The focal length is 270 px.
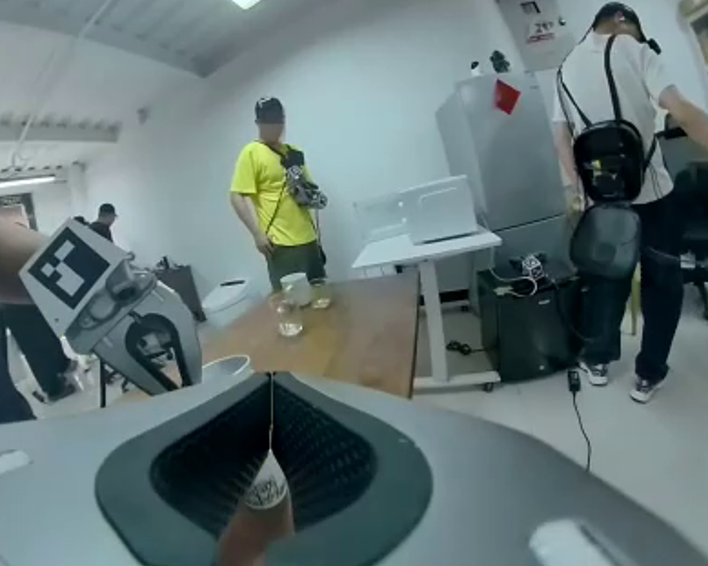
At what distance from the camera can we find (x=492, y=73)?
1.259 m

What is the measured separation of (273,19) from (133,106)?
213.4cm

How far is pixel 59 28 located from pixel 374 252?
2.531m

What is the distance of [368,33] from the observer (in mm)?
1730

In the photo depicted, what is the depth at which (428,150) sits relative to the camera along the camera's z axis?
78.06 inches

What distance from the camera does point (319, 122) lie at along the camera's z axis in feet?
6.849

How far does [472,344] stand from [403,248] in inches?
35.41

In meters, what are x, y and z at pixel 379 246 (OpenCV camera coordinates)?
(0.135, -0.187, 1.463)

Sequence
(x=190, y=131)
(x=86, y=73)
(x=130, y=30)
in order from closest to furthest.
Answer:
1. (x=130, y=30)
2. (x=86, y=73)
3. (x=190, y=131)

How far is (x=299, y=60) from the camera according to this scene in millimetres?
1907

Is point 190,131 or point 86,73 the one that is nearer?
point 86,73

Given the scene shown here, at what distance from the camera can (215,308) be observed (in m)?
2.189

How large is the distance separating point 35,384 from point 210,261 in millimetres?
2359

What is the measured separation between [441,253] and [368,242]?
565mm

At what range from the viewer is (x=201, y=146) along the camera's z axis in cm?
238.3

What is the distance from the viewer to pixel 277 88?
6.667ft

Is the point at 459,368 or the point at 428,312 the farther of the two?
the point at 459,368

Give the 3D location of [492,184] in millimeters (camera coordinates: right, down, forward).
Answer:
(777, -504, 1454)

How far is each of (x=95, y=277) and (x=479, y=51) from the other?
8.220 feet

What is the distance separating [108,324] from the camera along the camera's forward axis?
0.181 m

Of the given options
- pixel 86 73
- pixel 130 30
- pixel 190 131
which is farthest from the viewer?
pixel 190 131

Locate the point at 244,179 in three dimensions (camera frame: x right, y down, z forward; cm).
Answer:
(-56.9, -55.5, 132.1)

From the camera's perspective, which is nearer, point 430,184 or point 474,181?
point 430,184
